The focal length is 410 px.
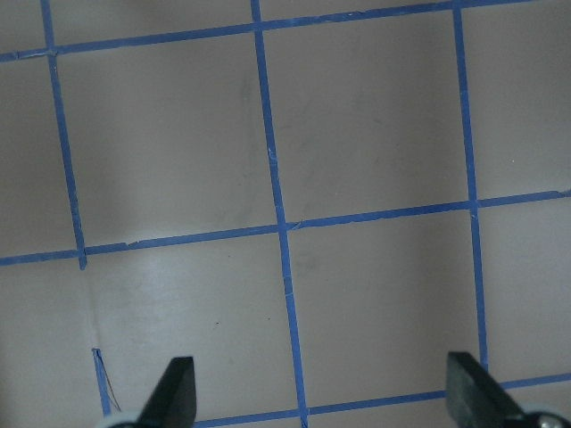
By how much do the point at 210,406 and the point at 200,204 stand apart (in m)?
0.258

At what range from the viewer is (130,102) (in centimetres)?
49.1

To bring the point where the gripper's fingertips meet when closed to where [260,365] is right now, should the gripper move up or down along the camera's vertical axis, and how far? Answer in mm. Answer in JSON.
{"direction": "down", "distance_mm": 134}

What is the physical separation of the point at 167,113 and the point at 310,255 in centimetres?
24.3

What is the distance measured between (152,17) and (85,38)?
8.2cm

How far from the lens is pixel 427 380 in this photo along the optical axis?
533mm

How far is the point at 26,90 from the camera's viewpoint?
0.486m

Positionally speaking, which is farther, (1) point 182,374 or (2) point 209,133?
(2) point 209,133

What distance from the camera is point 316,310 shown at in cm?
52.1

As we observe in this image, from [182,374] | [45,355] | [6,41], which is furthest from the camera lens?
[45,355]

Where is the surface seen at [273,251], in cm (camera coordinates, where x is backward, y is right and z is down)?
(-51.2, -1.7, 4.6)

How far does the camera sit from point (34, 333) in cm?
51.4

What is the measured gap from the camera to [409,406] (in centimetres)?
53.6

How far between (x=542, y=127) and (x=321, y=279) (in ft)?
1.083

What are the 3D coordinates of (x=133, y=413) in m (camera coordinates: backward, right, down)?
(-0.527, -0.196, 0.254)

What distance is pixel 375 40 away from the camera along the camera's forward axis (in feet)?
1.614

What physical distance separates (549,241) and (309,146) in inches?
12.79

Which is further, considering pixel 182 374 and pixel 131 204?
pixel 131 204

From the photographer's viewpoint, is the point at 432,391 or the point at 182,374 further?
the point at 432,391

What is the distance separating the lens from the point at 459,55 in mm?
496

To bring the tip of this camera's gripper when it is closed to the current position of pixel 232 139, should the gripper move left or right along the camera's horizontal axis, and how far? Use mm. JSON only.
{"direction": "left", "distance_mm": 78}

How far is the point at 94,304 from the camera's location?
0.512m

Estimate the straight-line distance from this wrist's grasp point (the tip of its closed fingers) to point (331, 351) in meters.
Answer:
0.387

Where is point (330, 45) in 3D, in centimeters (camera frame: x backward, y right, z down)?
(-49.1, 5.1, -20.0)

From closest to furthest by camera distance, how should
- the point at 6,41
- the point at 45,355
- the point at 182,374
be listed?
1. the point at 182,374
2. the point at 6,41
3. the point at 45,355

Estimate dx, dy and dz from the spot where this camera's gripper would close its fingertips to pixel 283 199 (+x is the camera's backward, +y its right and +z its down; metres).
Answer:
(-0.347, -0.017, -0.076)

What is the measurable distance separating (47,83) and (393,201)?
435mm
